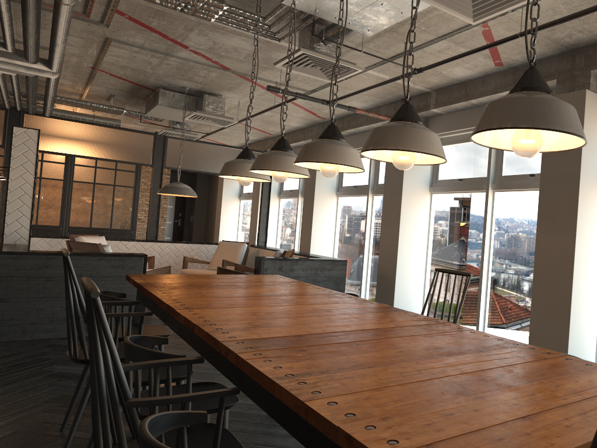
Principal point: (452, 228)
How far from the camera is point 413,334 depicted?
2203 millimetres

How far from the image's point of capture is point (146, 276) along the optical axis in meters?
3.62

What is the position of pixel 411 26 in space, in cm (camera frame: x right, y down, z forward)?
(-17, -85, 203)

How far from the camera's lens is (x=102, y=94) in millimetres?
7665

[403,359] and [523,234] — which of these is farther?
[523,234]

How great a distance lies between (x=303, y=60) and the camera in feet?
14.1

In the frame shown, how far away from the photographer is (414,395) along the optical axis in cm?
137

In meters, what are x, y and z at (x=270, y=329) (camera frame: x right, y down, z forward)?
(-0.78, 0.43, 2.08)

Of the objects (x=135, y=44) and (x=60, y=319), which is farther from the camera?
(x=135, y=44)

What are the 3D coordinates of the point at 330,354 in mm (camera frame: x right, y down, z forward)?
(-439, 454, 1749)

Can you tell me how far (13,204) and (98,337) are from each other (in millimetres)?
5495

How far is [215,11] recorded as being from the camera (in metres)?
3.81

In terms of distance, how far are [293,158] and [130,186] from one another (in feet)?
27.5

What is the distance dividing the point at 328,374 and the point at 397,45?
403 centimetres

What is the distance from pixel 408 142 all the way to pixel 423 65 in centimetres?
376

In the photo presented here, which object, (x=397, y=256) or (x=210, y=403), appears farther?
(x=397, y=256)

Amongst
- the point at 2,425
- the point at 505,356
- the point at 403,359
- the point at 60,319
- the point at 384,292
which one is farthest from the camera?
the point at 384,292

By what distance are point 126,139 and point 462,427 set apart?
950 cm

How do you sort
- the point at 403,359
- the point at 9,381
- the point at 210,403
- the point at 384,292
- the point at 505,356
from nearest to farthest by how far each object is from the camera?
the point at 403,359 < the point at 505,356 < the point at 210,403 < the point at 9,381 < the point at 384,292

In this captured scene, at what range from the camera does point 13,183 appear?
5.29 metres

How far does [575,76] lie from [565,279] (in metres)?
1.93

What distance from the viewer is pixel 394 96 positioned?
261 inches

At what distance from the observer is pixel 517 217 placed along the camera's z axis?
5.65 metres
